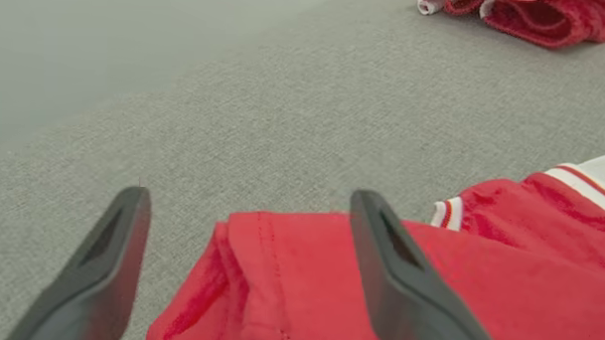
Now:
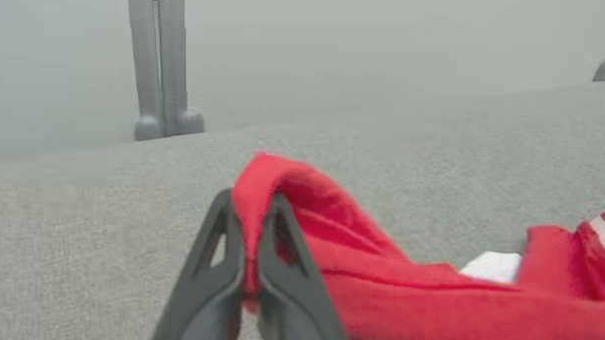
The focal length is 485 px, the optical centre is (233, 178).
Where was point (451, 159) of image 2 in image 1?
[187, 171]
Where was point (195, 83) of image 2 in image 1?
out of view
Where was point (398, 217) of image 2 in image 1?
hidden
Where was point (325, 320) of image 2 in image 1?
on the gripper
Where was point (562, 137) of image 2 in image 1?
[329, 83]
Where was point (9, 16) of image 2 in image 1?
out of view
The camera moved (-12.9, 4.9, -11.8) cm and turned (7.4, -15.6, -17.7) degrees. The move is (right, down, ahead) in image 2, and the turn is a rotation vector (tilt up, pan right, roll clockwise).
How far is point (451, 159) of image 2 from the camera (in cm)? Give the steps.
Same point in image 1: (187, 171)
Lens distortion: small
Corrected for the turn = (187, 171) rotated by (-7.4, 15.6, 17.7) degrees = (313, 240)
Shift in x = 313 - 451 = -138 px
Pixels from centre = 313 - 233 = 80 px
Depth = (focal length * move right - pixels from centre * move ahead) / shift = (485 * (-12.9) - 80 * (-11.8)) / (-138) = (-6256.5 - (-944)) / (-138) = -5312.5 / (-138) = 38.5 cm
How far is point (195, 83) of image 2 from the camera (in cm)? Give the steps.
Same point in image 1: out of view, so can't triangulate
Depth ≈ 73.2 cm
